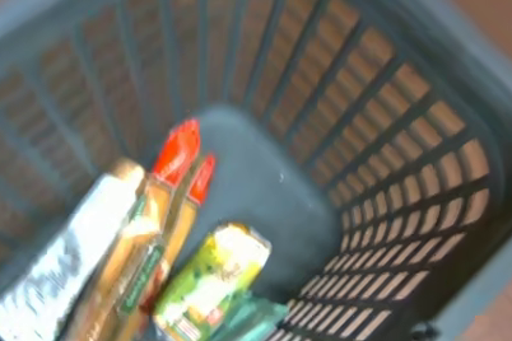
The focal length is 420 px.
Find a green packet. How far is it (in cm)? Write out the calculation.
Pixel: (206, 288)
Edges: (167, 336), (253, 231)
Apparent span = sqrt((253 - 167)^2 + (336 - 231)^2) = 136 px
Actual span: about 13.6 cm
Depth = focal length * actual span / apparent span = 420 * 13.6 / 136 = 42.0 cm
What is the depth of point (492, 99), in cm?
24.2
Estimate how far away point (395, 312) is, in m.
0.241
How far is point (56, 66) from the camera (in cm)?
26.8
